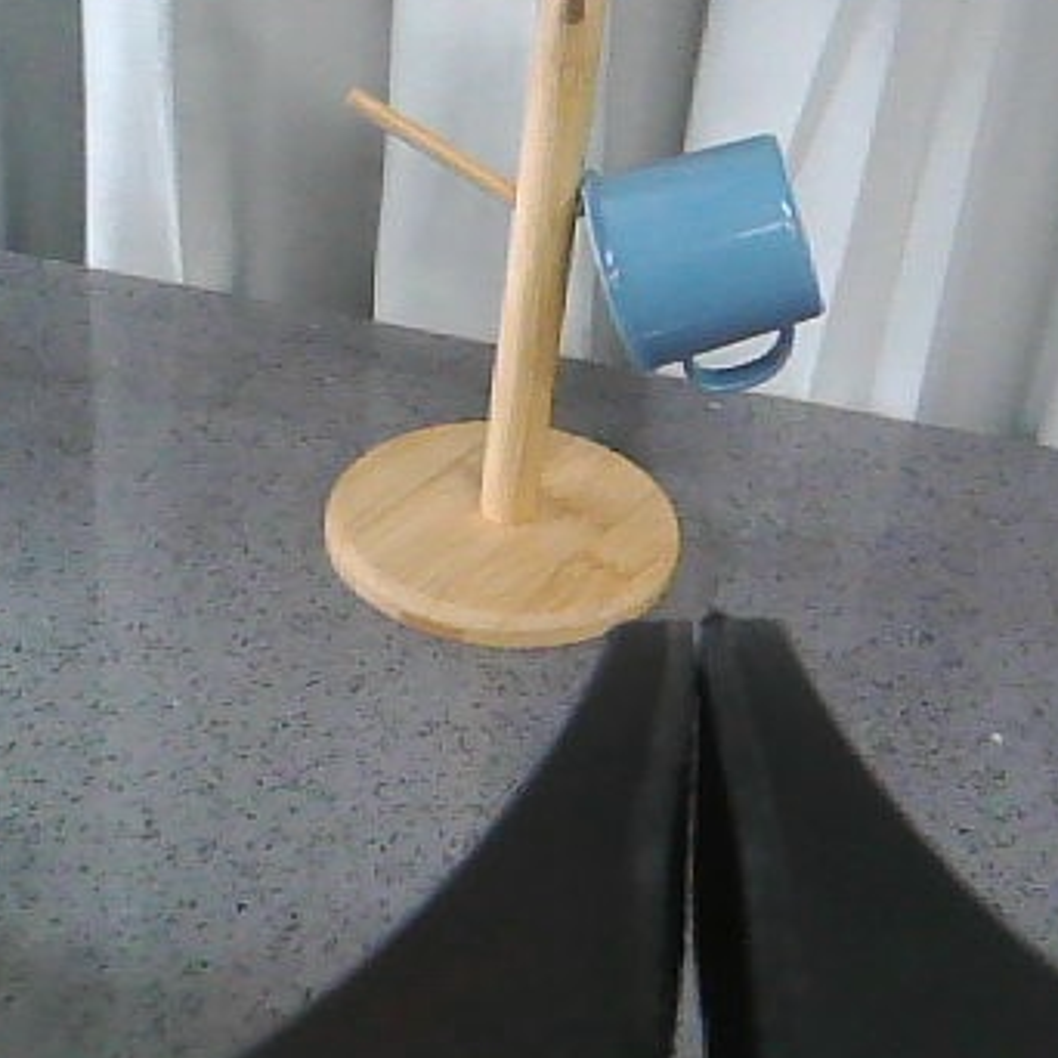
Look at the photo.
Input: Suppose the camera faces due south. Is the blue mug on the east or west side of the wooden mug tree?
A. east B. west
Output: B
Input: If a visual-servo error is the blue mug's pixel position minus the wooden mug tree's, does the x part of that error point left or right?
A. right B. left
Output: A
Input: If the photo were rotated 90 degrees clockwise, which would be further left: the blue mug or the wooden mug tree?
A. the blue mug B. the wooden mug tree
Output: B
